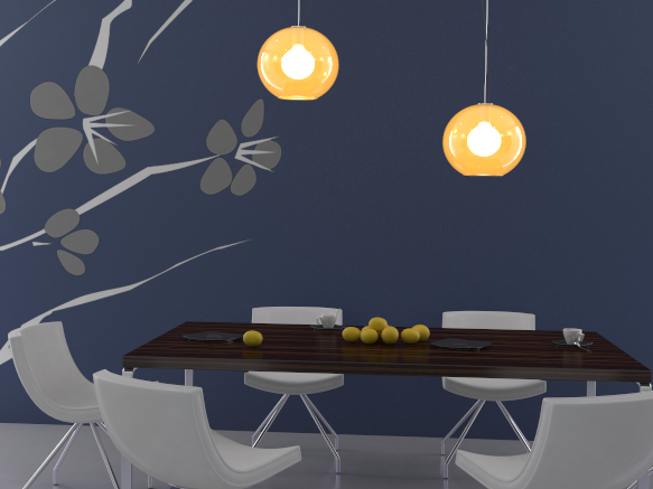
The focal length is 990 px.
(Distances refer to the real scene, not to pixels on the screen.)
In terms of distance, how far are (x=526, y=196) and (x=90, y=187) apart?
2.62m

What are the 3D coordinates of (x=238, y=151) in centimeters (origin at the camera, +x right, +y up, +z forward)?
(-53, 56, 595)

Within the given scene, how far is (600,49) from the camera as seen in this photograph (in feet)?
18.8

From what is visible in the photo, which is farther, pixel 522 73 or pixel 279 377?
pixel 522 73

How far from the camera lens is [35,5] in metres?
6.01

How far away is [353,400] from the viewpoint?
596cm

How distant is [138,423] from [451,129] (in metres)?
1.86

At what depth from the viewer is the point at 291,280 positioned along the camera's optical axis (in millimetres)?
5953

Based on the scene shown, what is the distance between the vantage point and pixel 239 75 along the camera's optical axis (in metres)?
5.93

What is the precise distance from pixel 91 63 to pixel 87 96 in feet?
0.66

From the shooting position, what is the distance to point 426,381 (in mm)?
5915

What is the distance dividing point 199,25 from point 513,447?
309 cm

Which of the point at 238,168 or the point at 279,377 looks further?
the point at 238,168

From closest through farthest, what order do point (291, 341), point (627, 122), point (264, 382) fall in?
point (291, 341), point (264, 382), point (627, 122)

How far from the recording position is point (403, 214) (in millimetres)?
5881

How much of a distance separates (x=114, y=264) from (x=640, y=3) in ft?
11.3

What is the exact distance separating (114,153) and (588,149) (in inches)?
111

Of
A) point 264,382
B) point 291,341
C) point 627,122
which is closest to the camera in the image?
point 291,341

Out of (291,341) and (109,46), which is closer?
(291,341)

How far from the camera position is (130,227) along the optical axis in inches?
237

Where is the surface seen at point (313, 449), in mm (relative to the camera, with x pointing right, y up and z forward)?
(-76, -1157, 5604)

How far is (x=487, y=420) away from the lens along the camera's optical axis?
19.3 feet

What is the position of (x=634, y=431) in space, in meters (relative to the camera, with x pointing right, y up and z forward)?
(0.97, -0.59, 3.14)
